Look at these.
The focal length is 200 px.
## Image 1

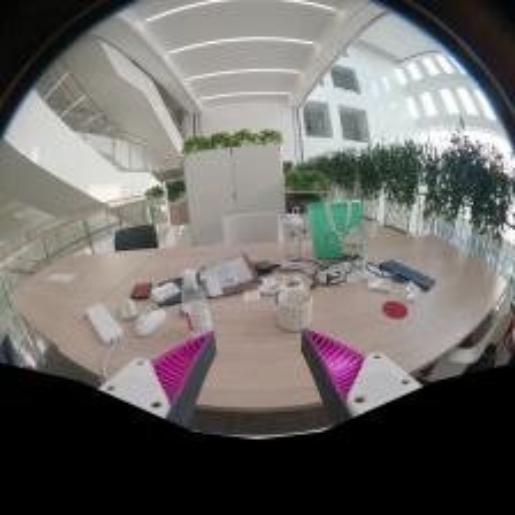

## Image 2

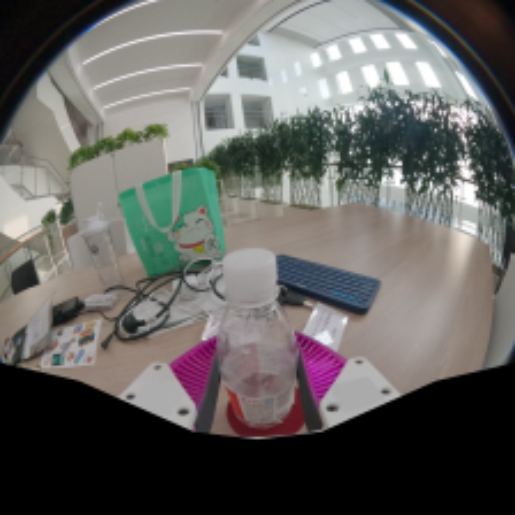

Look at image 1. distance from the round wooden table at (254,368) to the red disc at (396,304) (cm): 45.8
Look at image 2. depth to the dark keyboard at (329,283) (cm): 37.3
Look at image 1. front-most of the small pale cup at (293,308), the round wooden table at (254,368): round wooden table
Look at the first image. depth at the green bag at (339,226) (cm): 80.9
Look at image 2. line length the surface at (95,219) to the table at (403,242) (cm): 93.7
